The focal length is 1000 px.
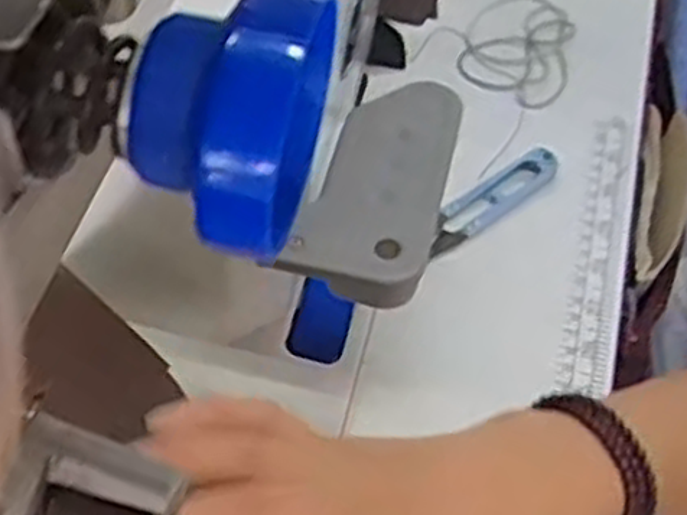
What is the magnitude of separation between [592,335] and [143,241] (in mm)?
224

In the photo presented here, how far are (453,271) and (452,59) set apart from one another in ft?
0.54

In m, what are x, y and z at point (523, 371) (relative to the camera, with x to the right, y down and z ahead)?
(0.085, 0.055, 0.489)

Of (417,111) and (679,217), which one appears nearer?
(417,111)

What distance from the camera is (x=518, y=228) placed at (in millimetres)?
541

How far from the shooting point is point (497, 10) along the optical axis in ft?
2.14

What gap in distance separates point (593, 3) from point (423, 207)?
0.914 feet

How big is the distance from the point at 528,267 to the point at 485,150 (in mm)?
82

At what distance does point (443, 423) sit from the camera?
19.08 inches

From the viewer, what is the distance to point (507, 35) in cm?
63.8

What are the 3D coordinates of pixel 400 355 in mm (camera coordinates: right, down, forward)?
(28, 49, 496)

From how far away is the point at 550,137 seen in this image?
580mm

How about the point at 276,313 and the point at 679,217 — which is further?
the point at 679,217

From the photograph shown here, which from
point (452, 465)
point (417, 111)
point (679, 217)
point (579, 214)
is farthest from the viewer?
point (679, 217)

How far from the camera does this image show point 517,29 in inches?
25.31

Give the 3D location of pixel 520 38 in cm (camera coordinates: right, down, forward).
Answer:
(10.6, -13.3, 63.7)

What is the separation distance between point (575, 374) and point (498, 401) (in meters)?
0.04

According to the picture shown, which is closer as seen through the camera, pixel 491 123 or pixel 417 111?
pixel 417 111

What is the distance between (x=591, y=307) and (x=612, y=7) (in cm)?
23.1

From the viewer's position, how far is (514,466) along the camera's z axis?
1.048 feet

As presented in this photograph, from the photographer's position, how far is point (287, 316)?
1.631ft

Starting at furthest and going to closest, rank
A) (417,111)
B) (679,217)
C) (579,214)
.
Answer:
(679,217), (579,214), (417,111)

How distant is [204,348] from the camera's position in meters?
0.48
